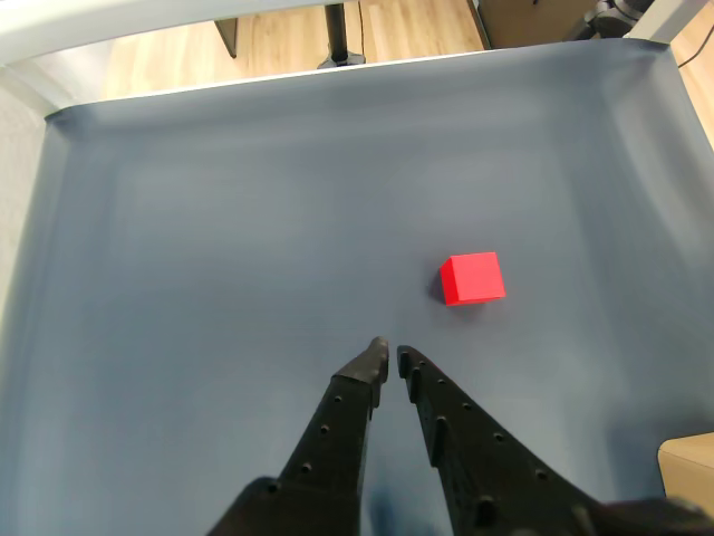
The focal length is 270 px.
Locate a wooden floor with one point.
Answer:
(279,39)

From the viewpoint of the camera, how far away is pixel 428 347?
0.248m

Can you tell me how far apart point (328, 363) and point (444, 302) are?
0.398ft

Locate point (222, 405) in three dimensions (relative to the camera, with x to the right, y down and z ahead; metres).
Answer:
(-0.113, 0.123, 0.245)

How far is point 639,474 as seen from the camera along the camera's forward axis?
21.5cm

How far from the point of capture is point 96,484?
0.235m

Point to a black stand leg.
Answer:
(338, 44)

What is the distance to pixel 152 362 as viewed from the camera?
257 mm

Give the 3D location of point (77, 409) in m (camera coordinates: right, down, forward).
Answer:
(-0.251, 0.131, 0.250)

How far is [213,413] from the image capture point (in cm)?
24.4

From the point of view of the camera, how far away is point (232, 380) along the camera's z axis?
0.250 meters

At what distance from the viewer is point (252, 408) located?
0.243 metres

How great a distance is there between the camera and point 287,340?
0.256 metres
